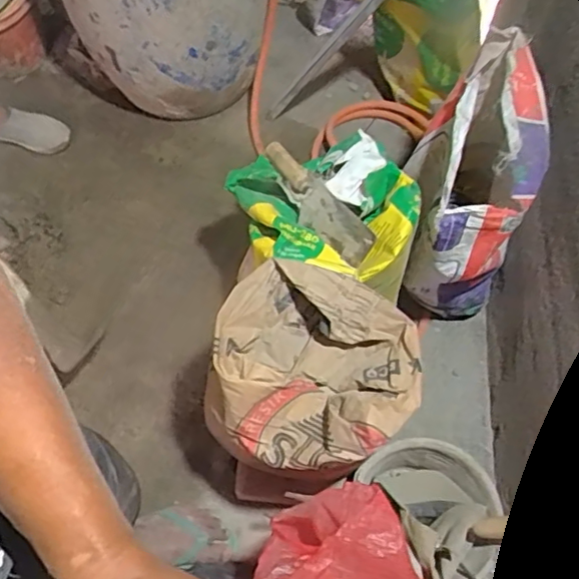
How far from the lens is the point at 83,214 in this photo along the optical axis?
1423 mm

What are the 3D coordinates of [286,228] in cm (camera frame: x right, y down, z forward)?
(-0.4, -9.8, 96.5)

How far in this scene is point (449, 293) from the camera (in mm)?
1136

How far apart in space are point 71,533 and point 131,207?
1179 millimetres

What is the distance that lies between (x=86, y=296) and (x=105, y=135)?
0.451m

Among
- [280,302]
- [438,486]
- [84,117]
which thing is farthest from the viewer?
[84,117]

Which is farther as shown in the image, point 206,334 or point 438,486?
point 206,334

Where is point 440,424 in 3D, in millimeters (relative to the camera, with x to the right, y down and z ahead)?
(306, 274, 1213)

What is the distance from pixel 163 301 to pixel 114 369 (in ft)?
0.601

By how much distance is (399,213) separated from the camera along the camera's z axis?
0.957 meters

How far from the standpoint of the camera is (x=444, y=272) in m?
1.004

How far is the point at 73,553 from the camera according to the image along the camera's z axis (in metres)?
0.310

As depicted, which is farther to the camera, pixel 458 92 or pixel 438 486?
pixel 438 486

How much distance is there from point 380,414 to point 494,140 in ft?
1.949

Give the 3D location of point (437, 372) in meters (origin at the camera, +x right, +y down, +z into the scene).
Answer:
(0.307, 0.172, 1.241)

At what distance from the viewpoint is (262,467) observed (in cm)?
102.4

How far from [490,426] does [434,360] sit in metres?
0.169

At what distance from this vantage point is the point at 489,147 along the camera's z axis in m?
1.110

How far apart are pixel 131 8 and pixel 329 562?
1044 mm

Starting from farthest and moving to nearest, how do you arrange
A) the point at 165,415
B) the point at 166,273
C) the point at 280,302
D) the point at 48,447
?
the point at 166,273
the point at 165,415
the point at 280,302
the point at 48,447

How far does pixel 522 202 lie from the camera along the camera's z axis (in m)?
0.880

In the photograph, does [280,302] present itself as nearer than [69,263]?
Yes

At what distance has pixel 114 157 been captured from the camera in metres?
1.493
